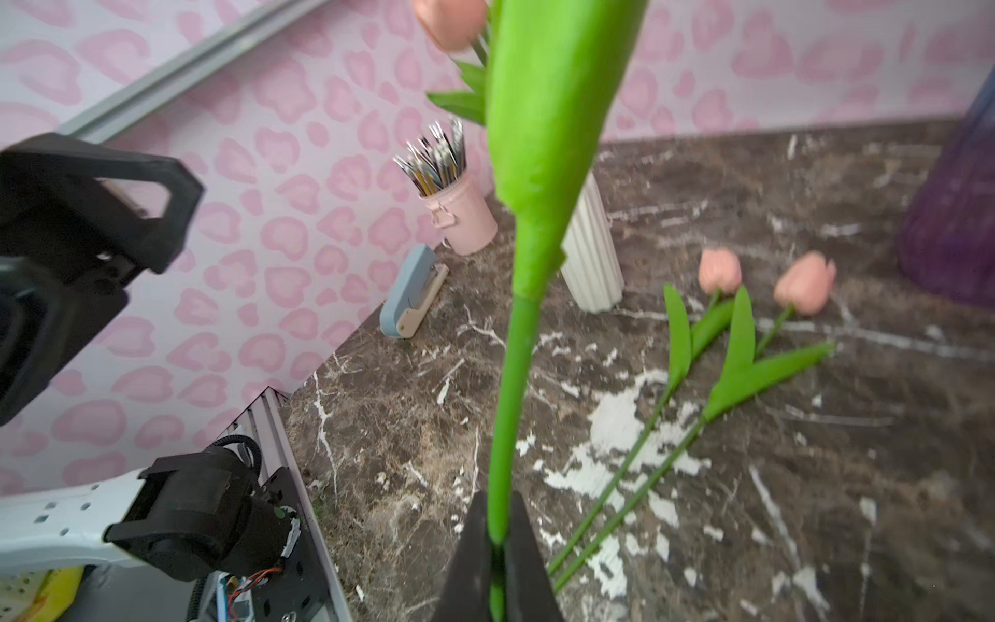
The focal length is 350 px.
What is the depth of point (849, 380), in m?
0.254
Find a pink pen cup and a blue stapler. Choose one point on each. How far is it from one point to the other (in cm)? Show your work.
Pink pen cup: pixel (457, 206), depth ≈ 55.4 cm
Blue stapler: pixel (416, 288), depth ≈ 54.3 cm
Gap in the image plane ≈ 13.8 cm
Depth gap = 55.4 − 54.3 = 1.1 cm
Straight-line distance = √(gap in the image plane² + depth gap²) = √(13.8² + 1.1²) = 13.8 cm
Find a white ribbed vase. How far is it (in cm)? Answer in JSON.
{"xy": [592, 273], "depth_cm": 35.8}
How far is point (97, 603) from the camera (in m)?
0.465
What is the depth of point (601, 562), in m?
0.252
